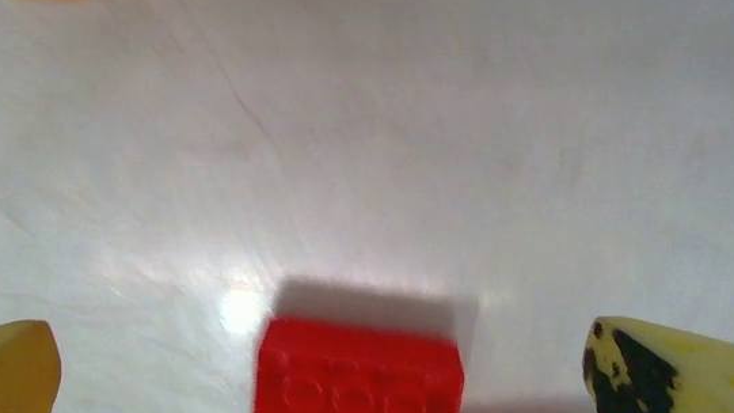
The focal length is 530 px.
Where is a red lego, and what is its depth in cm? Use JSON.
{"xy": [358, 387], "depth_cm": 16.5}
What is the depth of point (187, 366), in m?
0.195
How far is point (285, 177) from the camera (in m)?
0.175
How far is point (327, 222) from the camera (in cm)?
17.6
